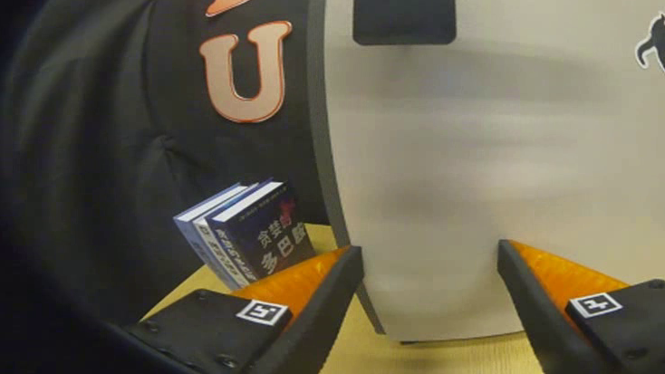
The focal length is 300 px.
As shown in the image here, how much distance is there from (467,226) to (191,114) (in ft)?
2.75

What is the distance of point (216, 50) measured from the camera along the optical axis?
2.235ft

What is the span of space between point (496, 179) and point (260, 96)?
2.158 ft

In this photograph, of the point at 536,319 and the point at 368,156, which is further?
the point at 368,156

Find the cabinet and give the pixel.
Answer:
(545, 172)

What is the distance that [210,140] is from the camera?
2.600 ft

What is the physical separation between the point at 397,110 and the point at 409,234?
82 mm

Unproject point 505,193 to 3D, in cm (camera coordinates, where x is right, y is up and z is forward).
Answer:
(9.4, -0.6, 14.4)

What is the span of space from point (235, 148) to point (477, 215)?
0.72m

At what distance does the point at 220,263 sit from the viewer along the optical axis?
406mm

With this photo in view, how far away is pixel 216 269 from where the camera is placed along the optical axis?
0.42 metres

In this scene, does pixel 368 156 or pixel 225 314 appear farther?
pixel 368 156

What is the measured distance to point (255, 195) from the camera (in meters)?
0.43

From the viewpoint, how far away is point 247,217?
384 mm

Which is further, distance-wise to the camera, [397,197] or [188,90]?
[188,90]

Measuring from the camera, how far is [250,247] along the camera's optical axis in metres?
0.38

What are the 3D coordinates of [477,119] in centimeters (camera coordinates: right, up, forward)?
(7.1, 3.9, 13.1)

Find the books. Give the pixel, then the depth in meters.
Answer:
(246, 236), 0.378 meters

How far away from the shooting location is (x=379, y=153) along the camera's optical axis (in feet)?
0.50
